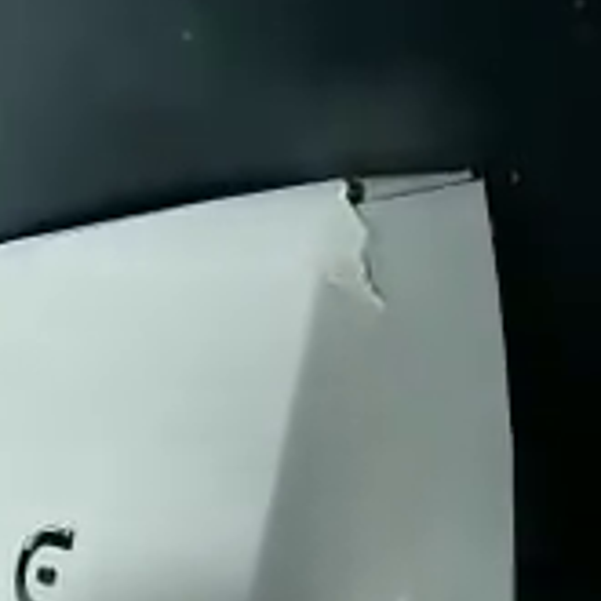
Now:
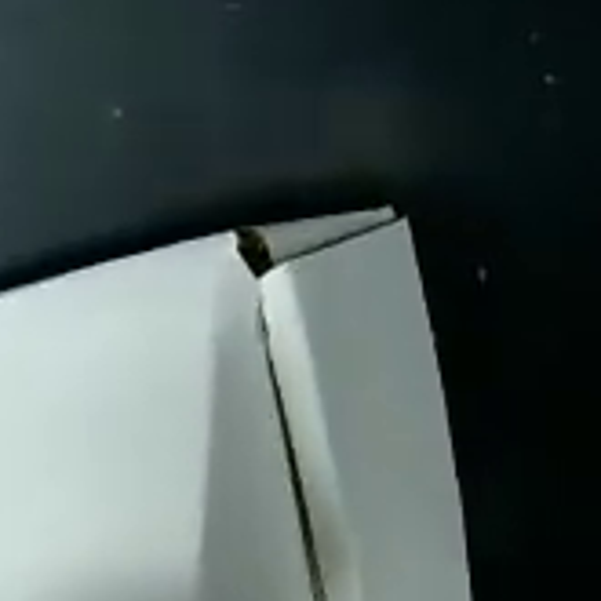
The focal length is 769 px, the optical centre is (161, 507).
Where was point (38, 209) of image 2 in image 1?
[105, 153]
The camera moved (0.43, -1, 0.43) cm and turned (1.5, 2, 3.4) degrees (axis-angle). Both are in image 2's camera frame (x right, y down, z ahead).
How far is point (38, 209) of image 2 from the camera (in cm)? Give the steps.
Same point in image 1: (105, 153)
Lens distortion: too large to triangulate
Estimated depth ≈ 16.2 cm
